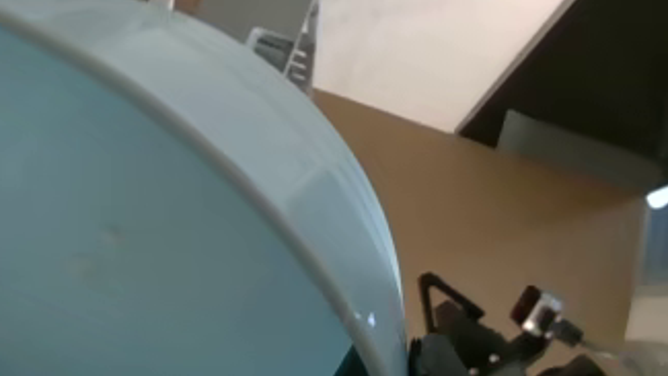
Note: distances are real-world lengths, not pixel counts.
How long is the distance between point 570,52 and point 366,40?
0.470 m

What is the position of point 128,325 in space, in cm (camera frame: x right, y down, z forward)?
(-4.5, 3.0, 15.5)

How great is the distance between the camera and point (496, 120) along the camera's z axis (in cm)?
137.4

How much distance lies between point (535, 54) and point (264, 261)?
31.78 inches

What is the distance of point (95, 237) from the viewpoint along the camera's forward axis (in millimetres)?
145

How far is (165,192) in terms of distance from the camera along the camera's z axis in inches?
5.52

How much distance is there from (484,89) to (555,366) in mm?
498

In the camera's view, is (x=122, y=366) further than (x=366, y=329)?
Yes

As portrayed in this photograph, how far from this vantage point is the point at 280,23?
25.00 inches

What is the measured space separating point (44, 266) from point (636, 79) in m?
1.298

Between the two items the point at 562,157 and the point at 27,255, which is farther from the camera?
the point at 562,157

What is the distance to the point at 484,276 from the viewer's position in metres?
1.221

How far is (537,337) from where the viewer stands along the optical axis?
0.626 metres

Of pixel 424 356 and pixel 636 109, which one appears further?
pixel 636 109

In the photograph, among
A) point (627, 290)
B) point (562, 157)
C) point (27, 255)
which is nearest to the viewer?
point (27, 255)

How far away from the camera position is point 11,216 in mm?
139

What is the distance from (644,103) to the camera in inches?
50.53

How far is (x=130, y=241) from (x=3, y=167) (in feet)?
0.094

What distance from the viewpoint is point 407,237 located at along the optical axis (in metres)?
1.230

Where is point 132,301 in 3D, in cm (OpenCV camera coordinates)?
(-4.3, 2.4, 15.2)

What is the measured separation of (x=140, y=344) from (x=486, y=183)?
1.141 meters

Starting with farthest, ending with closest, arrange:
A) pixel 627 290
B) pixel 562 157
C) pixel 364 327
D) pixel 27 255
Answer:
pixel 562 157
pixel 627 290
pixel 27 255
pixel 364 327

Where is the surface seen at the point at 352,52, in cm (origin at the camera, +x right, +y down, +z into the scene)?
(3.1, -22.0, 107.1)
